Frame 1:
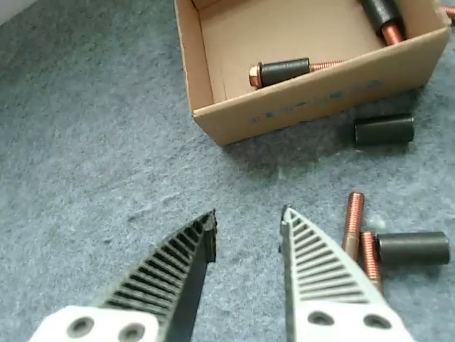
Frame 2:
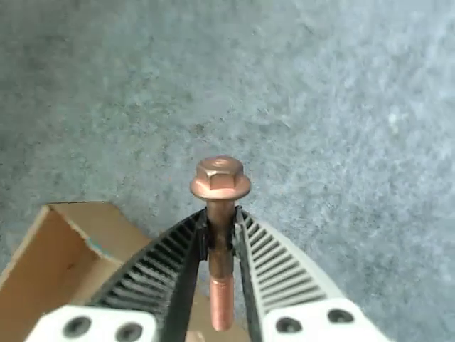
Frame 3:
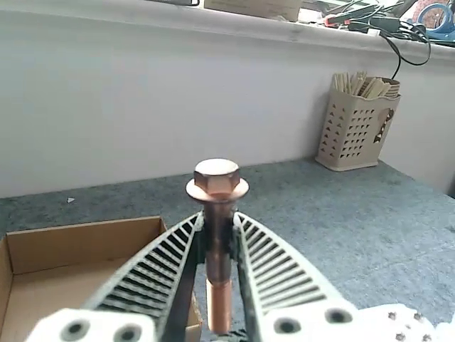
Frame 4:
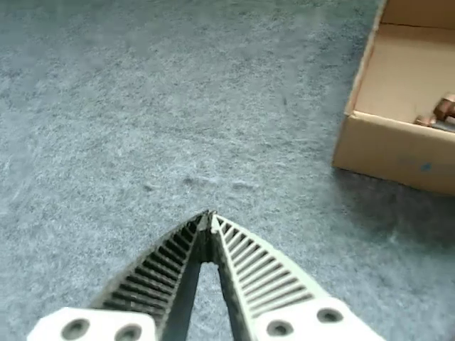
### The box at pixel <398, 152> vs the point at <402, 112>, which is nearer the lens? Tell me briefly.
I'd say the box at pixel <398, 152>.

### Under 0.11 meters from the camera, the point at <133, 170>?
nope

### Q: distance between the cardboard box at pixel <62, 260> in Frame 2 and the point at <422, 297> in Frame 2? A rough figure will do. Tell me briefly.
0.22 meters or so.

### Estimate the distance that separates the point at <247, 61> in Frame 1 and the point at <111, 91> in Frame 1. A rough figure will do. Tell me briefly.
About 0.14 meters apart.

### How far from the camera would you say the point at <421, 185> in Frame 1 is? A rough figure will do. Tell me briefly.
0.20 meters.

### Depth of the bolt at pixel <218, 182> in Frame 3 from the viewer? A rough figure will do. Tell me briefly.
0.10 meters or so.

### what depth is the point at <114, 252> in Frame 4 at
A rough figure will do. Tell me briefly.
Somewhere near 0.20 meters.

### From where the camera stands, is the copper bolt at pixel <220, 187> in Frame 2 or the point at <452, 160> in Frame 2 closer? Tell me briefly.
Should be the copper bolt at pixel <220, 187> in Frame 2.

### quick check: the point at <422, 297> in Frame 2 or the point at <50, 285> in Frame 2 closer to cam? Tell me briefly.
Going with the point at <422, 297> in Frame 2.

